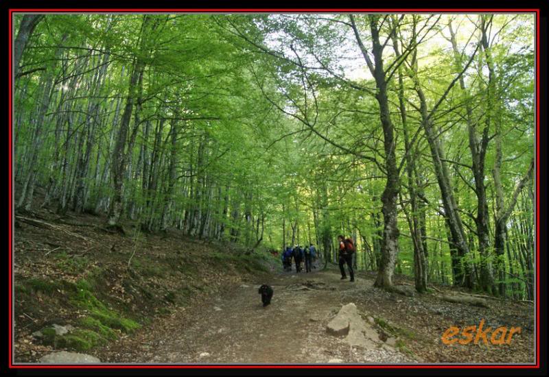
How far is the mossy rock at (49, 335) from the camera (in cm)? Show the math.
Opposite edges: (48, 326), (48, 344)
Physical span ≈ 21.8 cm
Apparent span = 344 - 326 = 18 px
Focal length ≈ 310 px
Depth = focal length × physical span / apparent span = 310 × 21.8 / 18 = 375.4 cm
